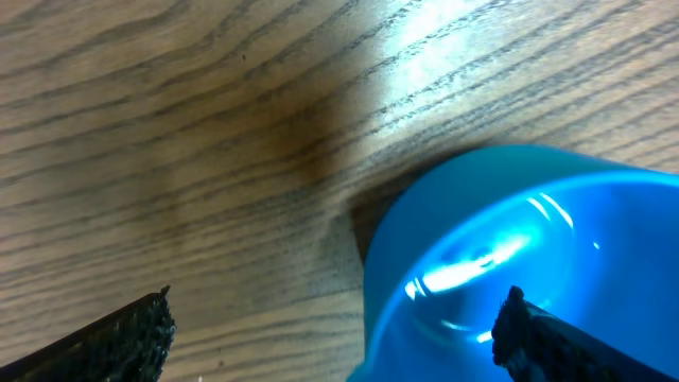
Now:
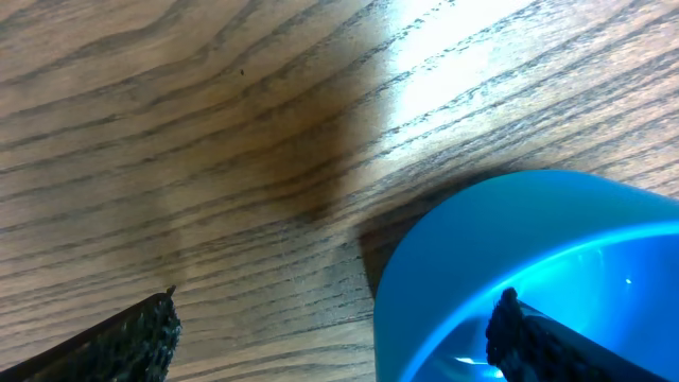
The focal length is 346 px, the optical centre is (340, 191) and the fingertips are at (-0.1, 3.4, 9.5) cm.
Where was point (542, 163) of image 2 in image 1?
[517, 142]
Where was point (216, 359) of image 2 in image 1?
[220, 327]
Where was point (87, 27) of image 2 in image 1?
[105, 15]
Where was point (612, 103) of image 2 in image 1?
[580, 85]
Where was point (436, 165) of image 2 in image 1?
[420, 142]
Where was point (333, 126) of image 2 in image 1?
[326, 107]
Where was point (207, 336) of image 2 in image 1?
[211, 305]
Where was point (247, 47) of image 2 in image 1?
[249, 34]
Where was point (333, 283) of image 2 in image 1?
[328, 254]
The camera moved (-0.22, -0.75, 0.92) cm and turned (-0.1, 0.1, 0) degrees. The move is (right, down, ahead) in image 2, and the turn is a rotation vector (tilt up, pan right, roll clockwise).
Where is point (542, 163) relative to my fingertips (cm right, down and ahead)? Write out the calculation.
Same point in image 1: (517, 142)
Lens distortion: small
Without the rotation = (517, 142) rotated by (0.1, -0.1, 0) degrees = (516, 141)
Disparity in x = 516 - 542 = -26 px
Pixels from centre = 516 - 340 = 176 px
Depth = (focal length * move right - pixels from centre * move ahead) / disparity = (346 * (-0.22) - 176 * 0.92) / (-26) = (-76.12 - 161.92) / (-26) = -238.04 / (-26) = 9.2 cm
Right of the camera = (x - centre x) * depth / focal length = (542 - 340) * 9.2 / 346 = 5.4 cm
Down from the camera = (y - centre y) * depth / focal length = (163 - 191) * 9.2 / 346 = -0.7 cm
From the fingertips = (right, down, depth) - fingertips = (5.4, -0.7, 9.2) - (-0.1, 3.4, 9.5) = (5.5, -4.1, -0.3) cm
Between the fingers? no
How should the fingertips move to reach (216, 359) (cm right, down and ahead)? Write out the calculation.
Same point in image 1: (220, 327)
Lens distortion: small
Without the rotation = (220, 327) rotated by (0.1, -0.1, 0) degrees = (219, 326)
Disparity in y = 326 - 359 = -33 px
Pixels from centre = 326 - 191 = 135 px
Depth = (focal length * move down - pixels from centre * move ahead) / disparity = (346 * (-0.75) - 135 * 0.92) / (-33) = (-259.5 - 124.2) / (-33) = -383.7 / (-33) = 11.6 cm
Right of the camera = (x - centre x) * depth / focal length = (216 - 340) * 11.6 / 346 = -4.2 cm
Down from the camera = (y - centre y) * depth / focal length = (359 - 191) * 11.6 / 346 = 5.6 cm
From the fingertips = (right, down, depth) - fingertips = (-4.2, 5.6, 11.6) - (-0.1, 3.4, 9.5) = (-4.1, 2.2, 2.1) cm
Between the fingers? no
